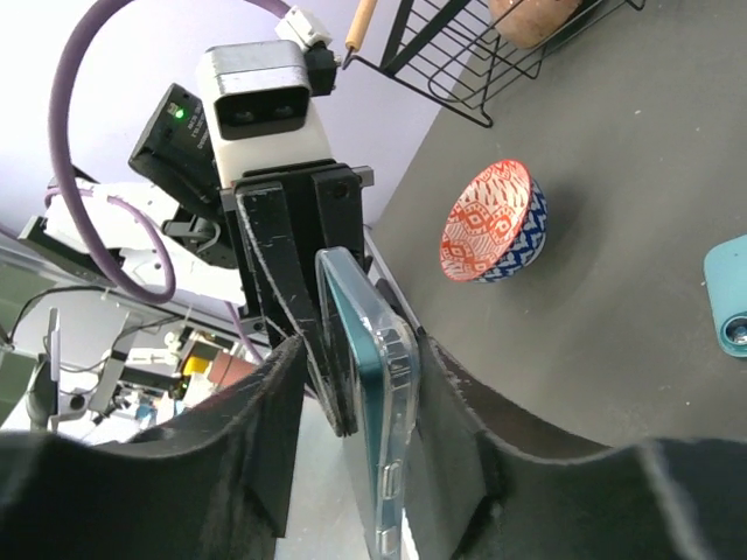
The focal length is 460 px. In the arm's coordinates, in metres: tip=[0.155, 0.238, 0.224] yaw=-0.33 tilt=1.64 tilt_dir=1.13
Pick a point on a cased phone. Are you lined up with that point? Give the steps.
Cased phone: pixel (379, 397)
Going straight down, the gripper lands at: (719, 494)
Error right in the picture ≈ 0.005 m, ignoring height (the point only appears left of the landing spot because of the viewpoint)
Error up in the picture ≈ -0.021 m, ignoring height (the point only appears above the landing spot because of the viewpoint)
Picture right, in the arm's axes = (cos(yaw), sin(yaw)) = (cos(-0.33), sin(-0.33)) = (0.946, -0.324)
Picture up, in the arm's axes = (-sin(yaw), cos(yaw)) = (0.324, 0.946)
Move = error right × picture right + error up × picture up = 0.005 × (0.946, -0.324) + (-0.021) × (0.324, 0.946) = (-0.002, -0.021) m
Goal = tip + move = (0.155, 0.238) + (-0.002, -0.021) = (0.153, 0.217) m
Distance to move = √((-0.002)² + (-0.021)²) = 0.021 m
Lined up (within 0.02 m)? 0.021 ≥ 0.02, so no
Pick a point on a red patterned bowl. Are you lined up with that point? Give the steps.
Red patterned bowl: pixel (490, 222)
Going straight down, the gripper lands at: (719, 494)
Error right in the picture ≈ -0.055 m
Error up in the picture ≈ 0.284 m
Picture right, in the arm's axes = (cos(yaw), sin(yaw)) = (cos(-0.33), sin(-0.33)) = (0.946, -0.324)
Picture up, in the arm's axes = (-sin(yaw), cos(yaw)) = (0.324, 0.946)
Move = error right × picture right + error up × picture up = -0.055 × (0.946, -0.324) + 0.284 × (0.324, 0.946) = (0.040, 0.286) m
Goal = tip + move = (0.155, 0.238) + (0.040, 0.286) = (0.195, 0.524) m
Distance to move = √(0.040² + 0.286²) = 0.289 m
Lined up (within 0.02 m)? 0.289 ≥ 0.02, so no
